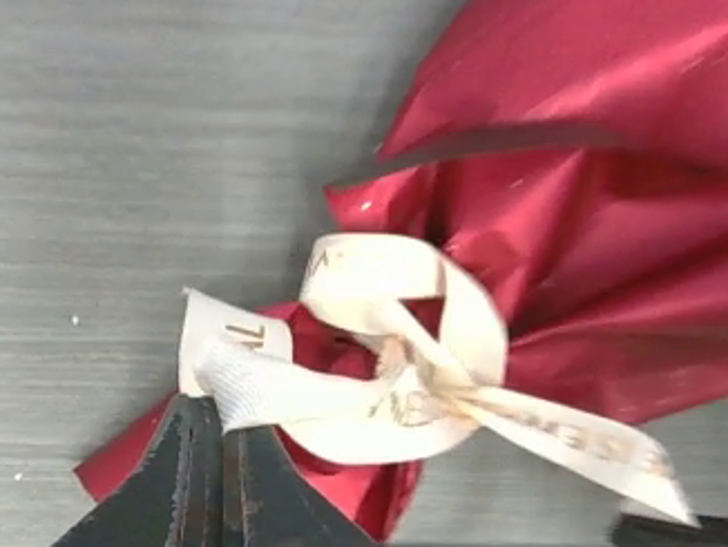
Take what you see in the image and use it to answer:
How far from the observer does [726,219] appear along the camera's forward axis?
0.332 meters

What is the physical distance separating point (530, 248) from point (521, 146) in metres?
0.037

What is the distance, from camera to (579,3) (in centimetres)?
32.3

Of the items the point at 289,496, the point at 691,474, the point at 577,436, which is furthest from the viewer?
the point at 691,474

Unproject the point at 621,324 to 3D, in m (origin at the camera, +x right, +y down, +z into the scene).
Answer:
(0.090, 0.019, 0.326)

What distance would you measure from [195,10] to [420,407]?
19.1cm

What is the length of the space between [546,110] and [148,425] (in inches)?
7.74

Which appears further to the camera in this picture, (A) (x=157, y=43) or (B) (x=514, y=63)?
(A) (x=157, y=43)

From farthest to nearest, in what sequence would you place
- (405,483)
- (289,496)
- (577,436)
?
1. (405,483)
2. (577,436)
3. (289,496)

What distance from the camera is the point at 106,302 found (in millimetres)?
365

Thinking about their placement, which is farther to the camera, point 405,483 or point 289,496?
point 405,483

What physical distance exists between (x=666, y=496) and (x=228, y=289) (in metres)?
0.186

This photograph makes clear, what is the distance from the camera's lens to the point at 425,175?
33.1 cm

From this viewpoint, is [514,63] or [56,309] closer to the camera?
[514,63]

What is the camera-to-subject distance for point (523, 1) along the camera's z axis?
32.6 centimetres

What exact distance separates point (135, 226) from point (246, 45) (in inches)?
3.56

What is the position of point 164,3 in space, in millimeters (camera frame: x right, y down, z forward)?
(-85, -115, 369)

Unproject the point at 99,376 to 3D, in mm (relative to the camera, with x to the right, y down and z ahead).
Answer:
(-113, 44, 364)

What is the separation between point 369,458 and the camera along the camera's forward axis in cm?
31.8

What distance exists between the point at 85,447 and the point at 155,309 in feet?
0.220

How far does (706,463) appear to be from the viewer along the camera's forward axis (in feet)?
1.348

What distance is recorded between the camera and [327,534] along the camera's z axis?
0.088 m

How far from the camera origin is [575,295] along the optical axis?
13.65 inches
